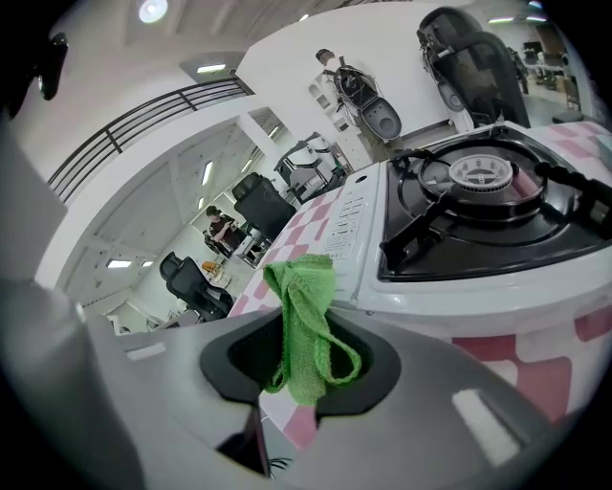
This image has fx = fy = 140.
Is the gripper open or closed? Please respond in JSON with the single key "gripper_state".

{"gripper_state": "closed"}

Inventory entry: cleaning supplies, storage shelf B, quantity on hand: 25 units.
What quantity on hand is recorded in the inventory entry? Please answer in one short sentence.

The recorded quantity on hand is 25 units.

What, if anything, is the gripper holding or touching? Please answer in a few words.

A green cloth.

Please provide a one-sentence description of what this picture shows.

A gripper holds a green cloth beside a white and black portable gas stove on a red-and-white checkered surface, with office chairs and people in the background of a large indoor space.

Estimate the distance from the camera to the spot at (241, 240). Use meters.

approximately 2.40 m

